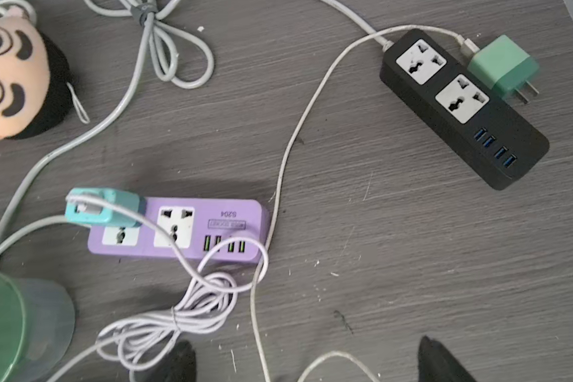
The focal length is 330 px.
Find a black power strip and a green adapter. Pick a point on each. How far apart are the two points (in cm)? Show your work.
Black power strip: at (467, 106), depth ≈ 29.8 cm
Green adapter: at (503, 65), depth ≈ 31.2 cm
Offset across the image ≈ 5.5 cm
Depth offset = 31.2 - 29.8 = 1.4 cm
Straight-line distance = √(offset across the image² + depth offset²) = √(5.5² + 1.4²) = 5.7 cm
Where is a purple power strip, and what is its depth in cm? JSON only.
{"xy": [182, 228], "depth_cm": 29.3}
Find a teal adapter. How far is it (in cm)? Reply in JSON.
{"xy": [98, 213], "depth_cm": 26.0}
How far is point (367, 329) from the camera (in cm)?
28.0
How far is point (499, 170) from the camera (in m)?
0.281
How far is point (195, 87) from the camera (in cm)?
37.0
